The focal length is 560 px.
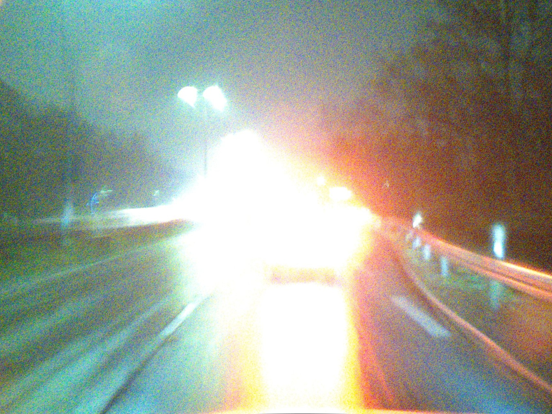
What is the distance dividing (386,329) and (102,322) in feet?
12.2

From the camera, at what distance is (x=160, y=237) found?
24682mm

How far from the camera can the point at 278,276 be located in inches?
460

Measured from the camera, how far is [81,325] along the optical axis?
23.5ft

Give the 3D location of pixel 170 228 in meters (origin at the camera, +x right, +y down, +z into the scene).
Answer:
(-5.69, 1.13, 30.55)

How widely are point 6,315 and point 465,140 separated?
2623 cm

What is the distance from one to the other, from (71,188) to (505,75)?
17.4 meters

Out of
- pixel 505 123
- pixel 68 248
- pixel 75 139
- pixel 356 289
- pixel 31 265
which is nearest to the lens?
pixel 356 289

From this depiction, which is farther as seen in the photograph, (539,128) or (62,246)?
(539,128)

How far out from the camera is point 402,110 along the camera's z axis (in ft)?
95.2

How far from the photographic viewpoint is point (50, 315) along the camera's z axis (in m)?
7.95

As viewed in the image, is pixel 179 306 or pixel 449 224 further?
pixel 449 224

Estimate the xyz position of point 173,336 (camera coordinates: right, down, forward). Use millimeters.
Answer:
(-1228, 1482, 6783)

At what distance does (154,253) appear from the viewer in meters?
18.0

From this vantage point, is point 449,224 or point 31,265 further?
point 449,224

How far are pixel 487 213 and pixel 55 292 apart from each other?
1248 centimetres

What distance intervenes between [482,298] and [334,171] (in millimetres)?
64901

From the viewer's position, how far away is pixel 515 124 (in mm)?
21247

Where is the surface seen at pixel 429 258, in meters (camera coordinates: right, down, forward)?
(4.50, 1.43, 16.10)

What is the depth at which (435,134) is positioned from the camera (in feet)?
89.3

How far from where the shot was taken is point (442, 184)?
28.6m

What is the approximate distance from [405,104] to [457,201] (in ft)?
17.9

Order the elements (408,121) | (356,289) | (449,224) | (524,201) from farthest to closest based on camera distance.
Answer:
(449,224) → (408,121) → (524,201) → (356,289)
